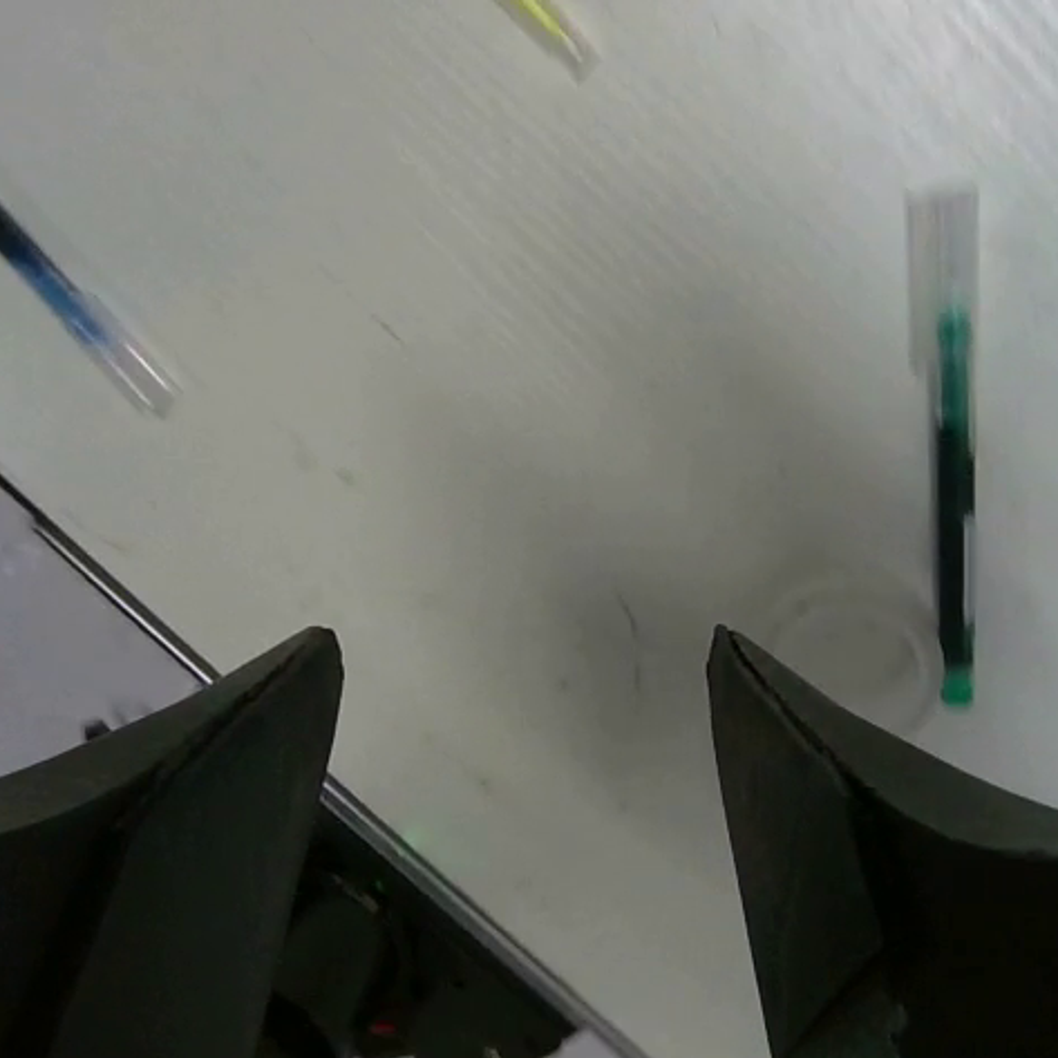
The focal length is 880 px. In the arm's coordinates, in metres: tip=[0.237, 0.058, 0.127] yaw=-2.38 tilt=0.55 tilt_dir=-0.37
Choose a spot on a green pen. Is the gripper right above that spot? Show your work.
Green pen: at (949, 517)
Going straight down, the gripper lands at: (642, 454)
Gap right in the image ~ 0.086 m
Gap up in the image ~ -0.009 m
Image right, in the arm's axes = (cos(yaw), sin(yaw)) = (cos(-2.38), sin(-2.38)) = (-0.724, -0.690)
Image up, in the arm's axes = (-sin(yaw), cos(yaw)) = (0.690, -0.724)
Move = gap right * image right + gap up * image up = 0.086 * (-0.724, -0.690) + (-0.009) * (0.690, -0.724) = (-0.068, -0.053) m
Target = tip + move = (0.237, 0.058) + (-0.068, -0.053) = (0.169, 0.005) m
Distance to move = sqrt((-0.068)**2 + (-0.053)**2) = 0.086 m
Lined up (within 0.02 m)? 0.086 >= 0.02, so no
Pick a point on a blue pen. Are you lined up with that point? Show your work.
Blue pen: at (14, 247)
Going straight down, the gripper lands at: (642, 454)
Gap right in the image ~ -0.210 m
Gap up in the image ~ 0.054 m
Image right, in the arm's axes = (cos(yaw), sin(yaw)) = (cos(-2.38), sin(-2.38)) = (-0.724, -0.690)
Image up, in the arm's axes = (-sin(yaw), cos(yaw)) = (0.690, -0.724)
Move = gap right * image right + gap up * image up = -0.210 * (-0.724, -0.690) + 0.054 * (0.690, -0.724) = (0.189, 0.106) m
Target = tip + move = (0.237, 0.058) + (0.189, 0.106) = (0.426, 0.164) m
Distance to move = sqrt(0.189**2 + 0.106**2) = 0.217 m
Lined up (within 0.02 m)? 0.217 >= 0.02, so no
